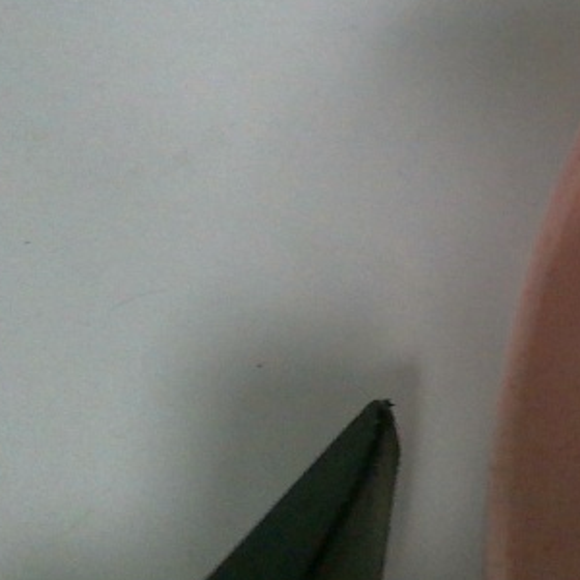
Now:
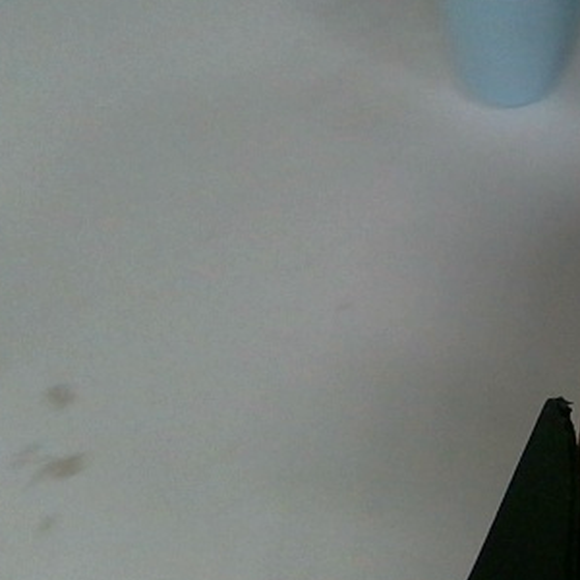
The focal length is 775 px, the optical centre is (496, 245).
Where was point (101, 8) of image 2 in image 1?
out of view
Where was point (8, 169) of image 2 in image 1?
out of view
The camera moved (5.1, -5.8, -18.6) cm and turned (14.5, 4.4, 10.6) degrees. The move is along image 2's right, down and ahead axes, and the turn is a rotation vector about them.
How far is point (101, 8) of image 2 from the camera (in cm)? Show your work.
In image 1: out of view, so can't triangulate
Depth ≈ 43.9 cm
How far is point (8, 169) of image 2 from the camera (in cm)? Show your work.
In image 1: out of view, so can't triangulate
Depth ≈ 38.2 cm
